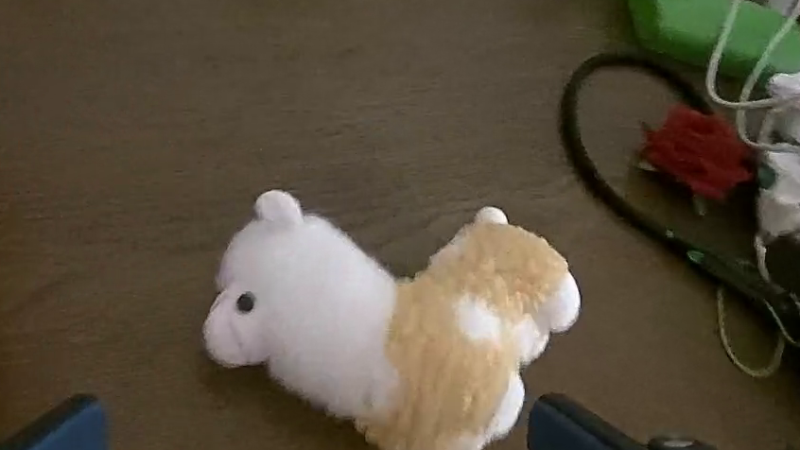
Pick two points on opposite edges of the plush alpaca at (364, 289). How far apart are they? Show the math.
Actual span ≈ 10.8 cm
Endpoints: (245, 224), (522, 375)
Span in pixels = √((522 - 245)² + (375 - 224)²) = 315 px
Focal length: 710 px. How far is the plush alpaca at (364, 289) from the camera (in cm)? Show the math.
Depth = focal length · actual span / span in pixels = 710 · 10.8 / 315 = 24.3 cm
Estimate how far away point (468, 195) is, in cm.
32.9
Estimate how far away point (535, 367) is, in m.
0.292
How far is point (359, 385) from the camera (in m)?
0.231
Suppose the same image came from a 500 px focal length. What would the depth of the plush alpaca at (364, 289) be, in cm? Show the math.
Depth = focal length · actual span / span in pixels = 500 · 10.8 / 315 = 17.1 cm
